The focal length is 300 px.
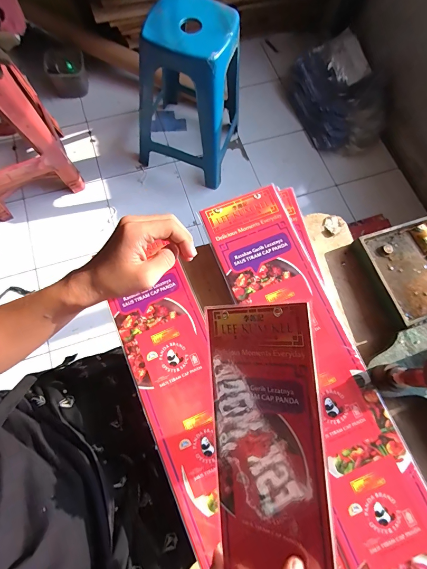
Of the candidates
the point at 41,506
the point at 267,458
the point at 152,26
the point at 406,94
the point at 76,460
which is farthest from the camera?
the point at 406,94

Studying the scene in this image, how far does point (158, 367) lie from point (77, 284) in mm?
145

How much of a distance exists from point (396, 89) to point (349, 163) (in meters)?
0.330

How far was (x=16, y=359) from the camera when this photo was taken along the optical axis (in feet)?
1.195

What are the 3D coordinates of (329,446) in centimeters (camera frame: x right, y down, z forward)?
(12.9, 17.9, 34.6)

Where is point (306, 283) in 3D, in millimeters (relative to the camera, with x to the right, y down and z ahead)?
(118, -2, 388)

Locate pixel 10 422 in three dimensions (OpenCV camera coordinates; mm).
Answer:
(-261, 177, 395)

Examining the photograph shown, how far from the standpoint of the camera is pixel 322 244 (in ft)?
1.468

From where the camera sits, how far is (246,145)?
1433 mm

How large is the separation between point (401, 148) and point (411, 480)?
55.19 inches

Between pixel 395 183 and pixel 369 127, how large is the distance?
287 millimetres

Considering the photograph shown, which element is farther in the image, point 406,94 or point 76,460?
point 406,94

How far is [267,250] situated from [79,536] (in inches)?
15.48

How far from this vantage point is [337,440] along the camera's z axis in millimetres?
348

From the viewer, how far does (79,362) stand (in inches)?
21.52

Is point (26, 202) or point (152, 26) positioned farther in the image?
point (26, 202)

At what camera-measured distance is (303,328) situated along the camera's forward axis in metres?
0.263

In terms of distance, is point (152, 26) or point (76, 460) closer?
point (76, 460)

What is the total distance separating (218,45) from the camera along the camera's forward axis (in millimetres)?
900

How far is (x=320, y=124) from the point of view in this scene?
1329mm

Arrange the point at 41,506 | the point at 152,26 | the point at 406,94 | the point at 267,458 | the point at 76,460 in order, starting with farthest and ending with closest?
the point at 406,94
the point at 152,26
the point at 76,460
the point at 41,506
the point at 267,458

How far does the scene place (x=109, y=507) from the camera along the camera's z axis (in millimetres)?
382

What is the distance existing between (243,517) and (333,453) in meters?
0.122
